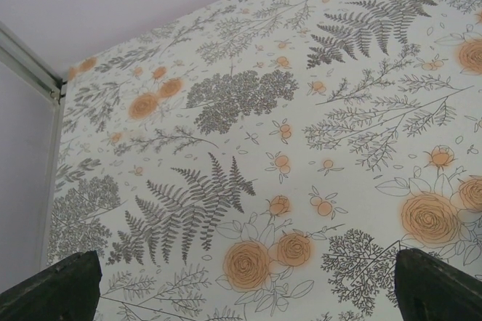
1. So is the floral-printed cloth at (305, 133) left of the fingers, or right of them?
Right.
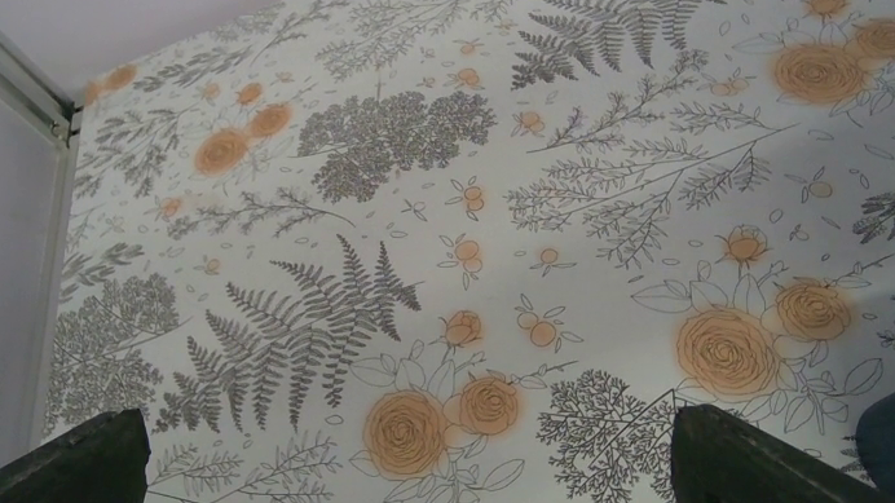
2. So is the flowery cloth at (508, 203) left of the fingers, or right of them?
Right.
